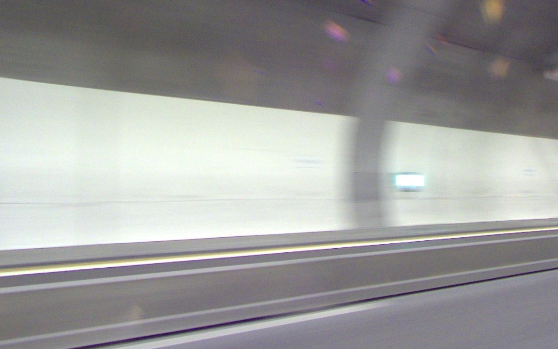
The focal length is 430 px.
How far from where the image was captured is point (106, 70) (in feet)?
28.0

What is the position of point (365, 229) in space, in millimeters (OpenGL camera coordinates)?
(2300, -1406, -11399)

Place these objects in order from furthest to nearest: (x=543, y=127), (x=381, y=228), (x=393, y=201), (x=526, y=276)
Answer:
1. (x=543, y=127)
2. (x=393, y=201)
3. (x=381, y=228)
4. (x=526, y=276)

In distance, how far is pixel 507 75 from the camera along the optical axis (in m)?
13.5

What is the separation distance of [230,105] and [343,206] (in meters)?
4.09

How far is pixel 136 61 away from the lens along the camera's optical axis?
8769 mm

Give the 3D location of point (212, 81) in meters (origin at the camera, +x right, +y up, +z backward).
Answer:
(-1.45, 1.95, -9.57)

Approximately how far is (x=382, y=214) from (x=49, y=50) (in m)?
8.99

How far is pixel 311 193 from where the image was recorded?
37.0 ft

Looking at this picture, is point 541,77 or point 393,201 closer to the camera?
point 393,201

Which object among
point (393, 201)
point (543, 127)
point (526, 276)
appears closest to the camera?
point (526, 276)

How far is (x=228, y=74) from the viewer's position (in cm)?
967

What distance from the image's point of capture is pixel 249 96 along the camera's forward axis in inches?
399

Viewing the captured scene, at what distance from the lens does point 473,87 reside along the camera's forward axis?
13.2 metres

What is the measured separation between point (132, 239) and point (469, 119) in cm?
1082

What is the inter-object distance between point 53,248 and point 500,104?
13539 mm

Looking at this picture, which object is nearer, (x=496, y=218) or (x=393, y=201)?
(x=393, y=201)

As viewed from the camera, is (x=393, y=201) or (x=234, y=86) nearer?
(x=234, y=86)

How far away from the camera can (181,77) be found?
9.27m

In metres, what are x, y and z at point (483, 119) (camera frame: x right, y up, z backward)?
(6.78, 1.75, -14.22)

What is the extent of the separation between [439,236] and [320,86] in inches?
185

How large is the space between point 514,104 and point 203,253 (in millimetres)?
12024

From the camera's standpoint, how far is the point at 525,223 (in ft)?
45.6
